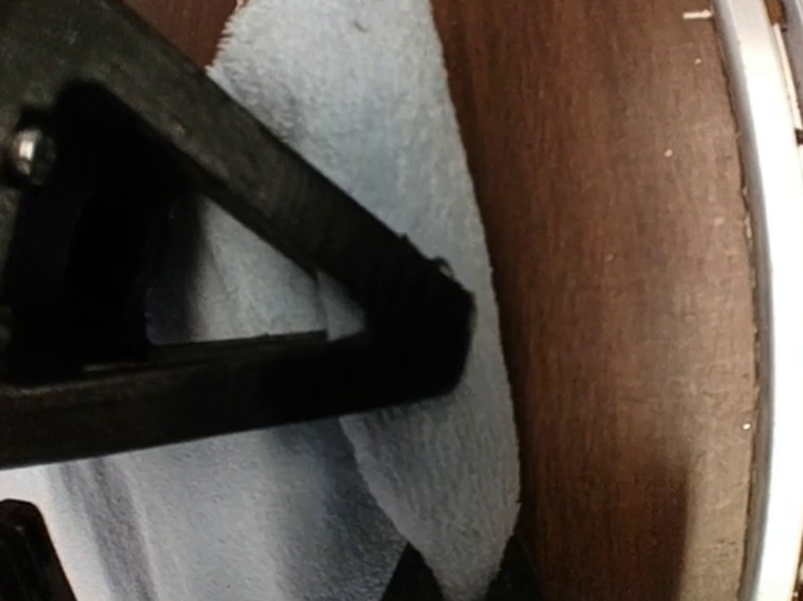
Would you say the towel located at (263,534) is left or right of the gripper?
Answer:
left
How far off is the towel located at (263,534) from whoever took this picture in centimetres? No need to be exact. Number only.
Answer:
11
